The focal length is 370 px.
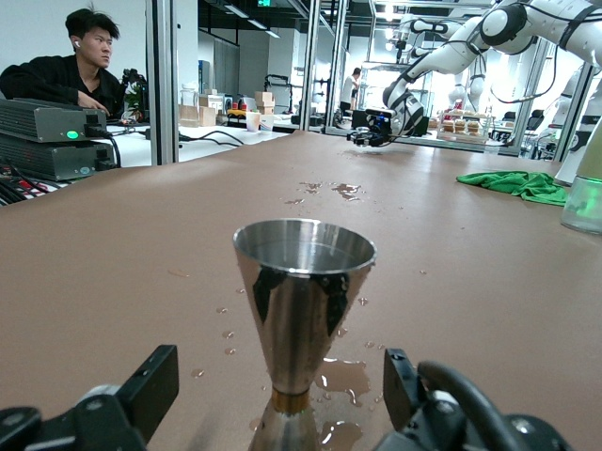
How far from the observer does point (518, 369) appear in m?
0.249

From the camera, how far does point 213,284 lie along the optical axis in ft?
1.053

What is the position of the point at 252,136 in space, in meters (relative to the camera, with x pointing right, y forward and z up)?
(-0.225, 1.596, 0.407)

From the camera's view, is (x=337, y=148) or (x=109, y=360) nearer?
(x=109, y=360)

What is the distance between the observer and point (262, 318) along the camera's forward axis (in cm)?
11.3

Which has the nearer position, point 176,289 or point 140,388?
point 140,388

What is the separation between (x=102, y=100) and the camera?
5.004 ft

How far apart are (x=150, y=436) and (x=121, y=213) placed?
39.9 centimetres

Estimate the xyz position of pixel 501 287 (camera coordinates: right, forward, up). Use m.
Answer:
(0.201, 0.368, -0.059)

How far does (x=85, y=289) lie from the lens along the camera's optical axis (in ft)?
0.965

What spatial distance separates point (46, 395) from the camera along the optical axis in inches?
7.65

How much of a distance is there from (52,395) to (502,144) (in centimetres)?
249.5

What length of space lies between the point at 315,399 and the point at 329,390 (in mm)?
12

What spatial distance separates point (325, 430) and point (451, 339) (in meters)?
0.134

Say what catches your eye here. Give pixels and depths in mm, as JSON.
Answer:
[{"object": "steel jigger", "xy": [304, 319], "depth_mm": 106}]

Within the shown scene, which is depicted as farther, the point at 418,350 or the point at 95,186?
the point at 95,186

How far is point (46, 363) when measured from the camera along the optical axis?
215mm

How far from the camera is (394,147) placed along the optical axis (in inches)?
62.12
